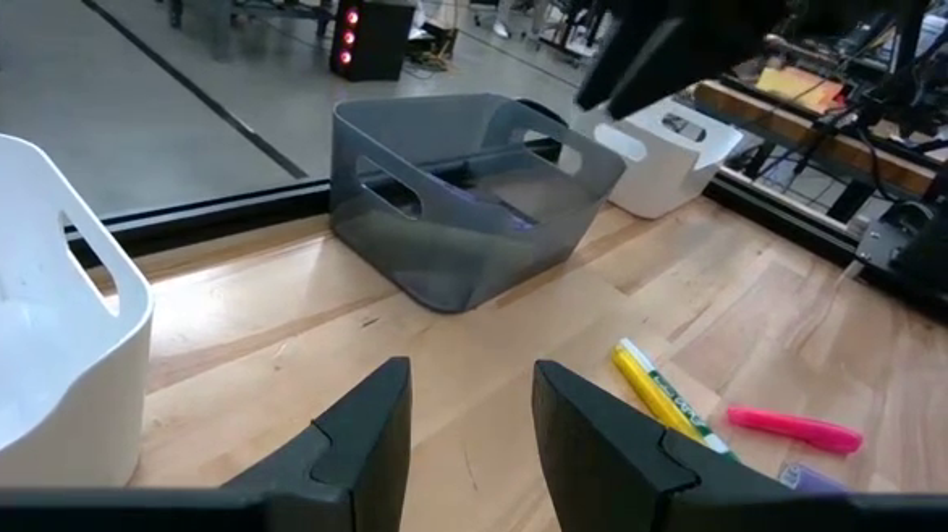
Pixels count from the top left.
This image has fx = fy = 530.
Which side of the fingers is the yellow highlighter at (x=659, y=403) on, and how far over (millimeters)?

Looks like 120 mm to the right.

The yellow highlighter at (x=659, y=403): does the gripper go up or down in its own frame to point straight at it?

It's down in the gripper's frame.

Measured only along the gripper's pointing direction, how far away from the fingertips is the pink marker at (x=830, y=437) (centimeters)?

Roughly 17 cm ahead of the tips.

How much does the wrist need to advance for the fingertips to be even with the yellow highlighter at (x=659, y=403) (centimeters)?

That'd be 17 cm.

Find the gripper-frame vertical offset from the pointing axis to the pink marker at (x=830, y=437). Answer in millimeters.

You'd move 133 mm down.

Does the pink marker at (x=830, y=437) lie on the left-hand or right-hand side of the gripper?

From what I can see, right.

